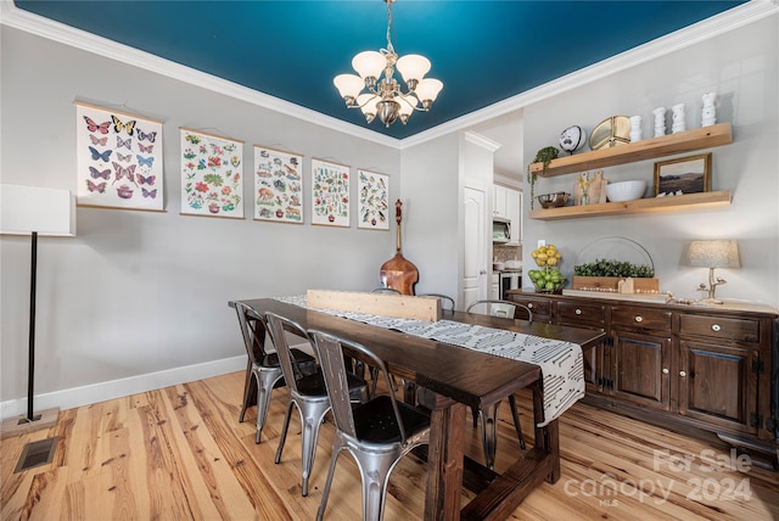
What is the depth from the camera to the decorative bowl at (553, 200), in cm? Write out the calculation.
Edges: (537, 199), (569, 194)
Actual size across the line of sight ≈ 29.8 cm
Size in the image = √((569 - 537)² + (199 - 194)²) = 32 px
Focal length ≈ 320 px
Distance = focal length × actual size / size in the image = 320 × 29.8 / 32 = 298.0 cm
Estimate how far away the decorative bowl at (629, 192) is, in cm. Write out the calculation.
Edges: (606, 193), (646, 188)
Actual size across the line of sight ≈ 31.0 cm
Size in the image = √((646 - 606)² + (193 - 188)²) = 40 px
Distance = focal length × actual size / size in the image = 320 × 31.0 / 40 = 248.0 cm
